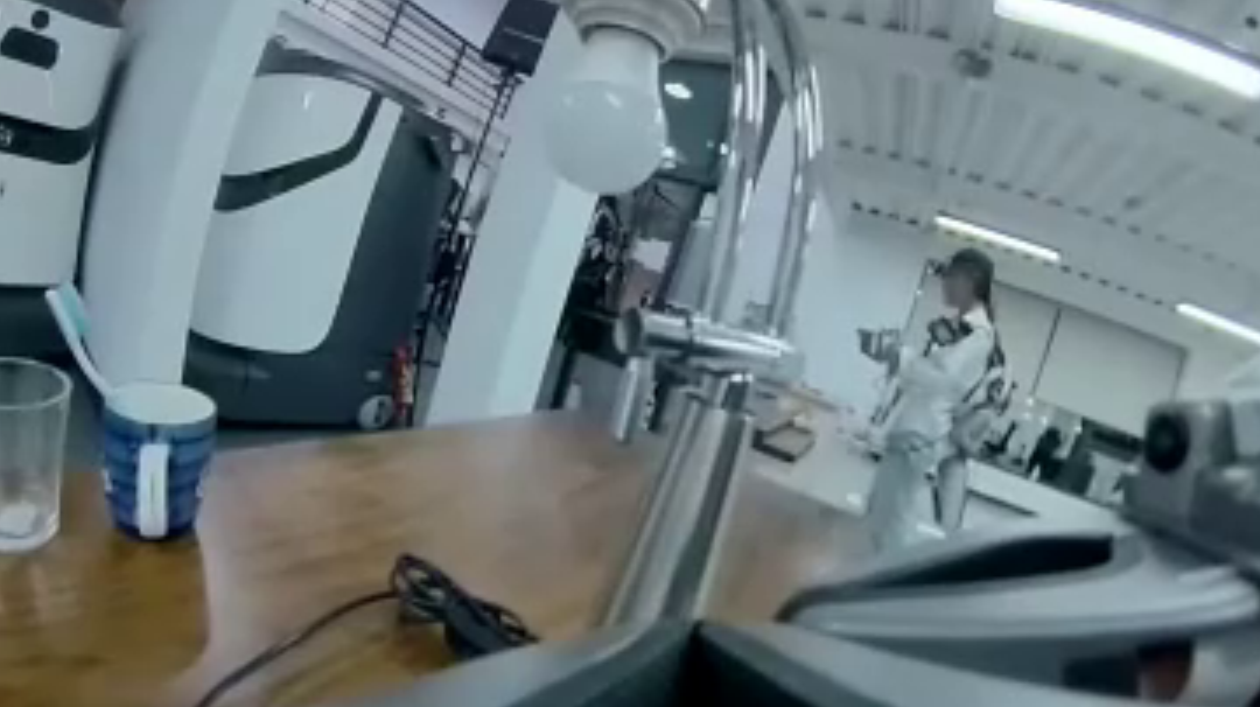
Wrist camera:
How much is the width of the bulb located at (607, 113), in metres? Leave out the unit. 0.041
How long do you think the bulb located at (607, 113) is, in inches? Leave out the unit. 2.3
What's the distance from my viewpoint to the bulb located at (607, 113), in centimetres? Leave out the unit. 17.3
